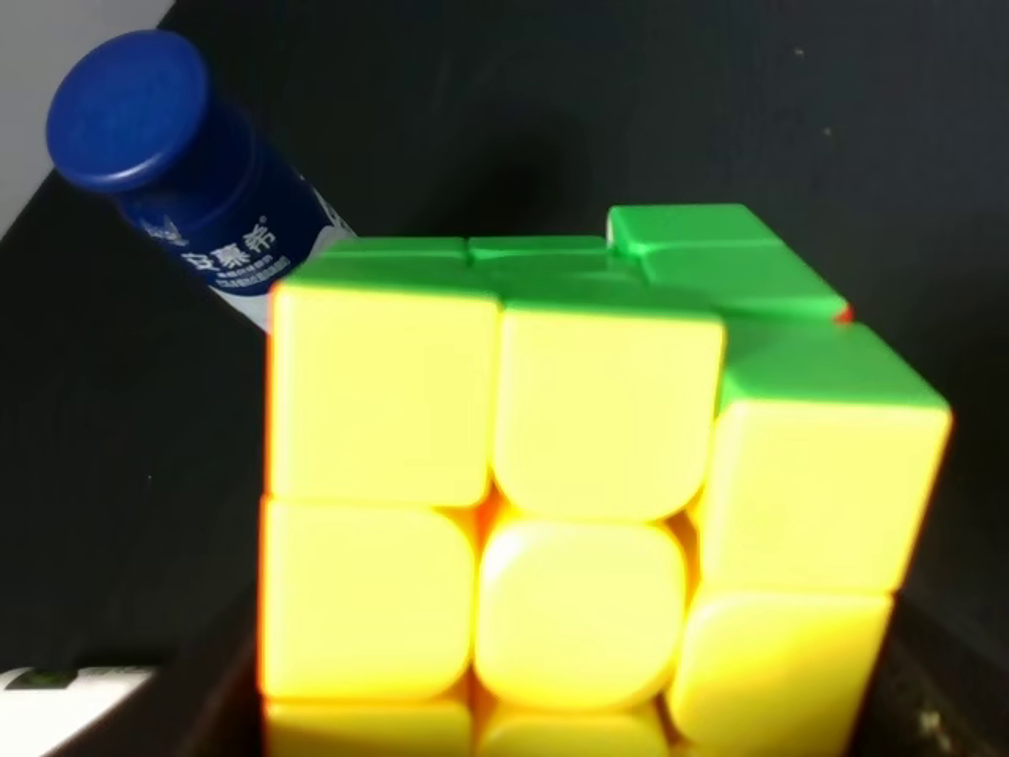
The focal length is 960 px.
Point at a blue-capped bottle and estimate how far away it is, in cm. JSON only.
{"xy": [142, 133], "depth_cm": 24.5}
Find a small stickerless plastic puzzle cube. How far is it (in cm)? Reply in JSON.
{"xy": [596, 488], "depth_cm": 8.3}
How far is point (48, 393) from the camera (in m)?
0.462
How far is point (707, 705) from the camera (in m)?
0.090
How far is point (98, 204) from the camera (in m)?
0.496
